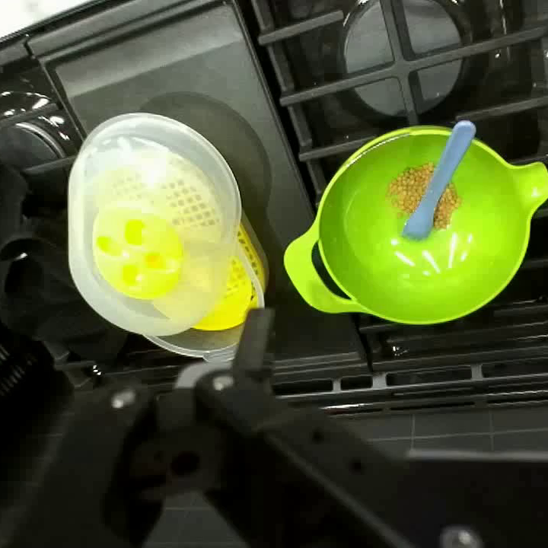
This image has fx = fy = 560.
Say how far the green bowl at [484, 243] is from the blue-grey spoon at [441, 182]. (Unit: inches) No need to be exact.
3 inches.
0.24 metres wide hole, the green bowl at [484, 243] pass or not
Yes.
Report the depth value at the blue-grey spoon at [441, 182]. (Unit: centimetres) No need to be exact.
49 centimetres.
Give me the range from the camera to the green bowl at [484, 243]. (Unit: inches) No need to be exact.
21 inches.
